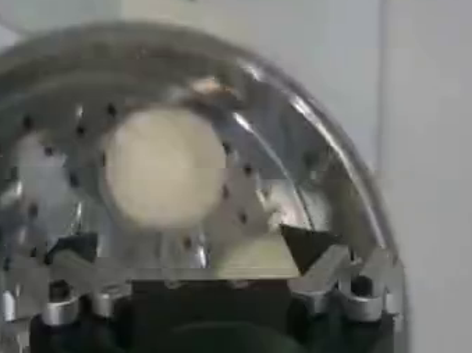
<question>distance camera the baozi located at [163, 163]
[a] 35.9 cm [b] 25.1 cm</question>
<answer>[b] 25.1 cm</answer>
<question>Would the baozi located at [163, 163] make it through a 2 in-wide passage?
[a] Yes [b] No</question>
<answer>[b] No</answer>
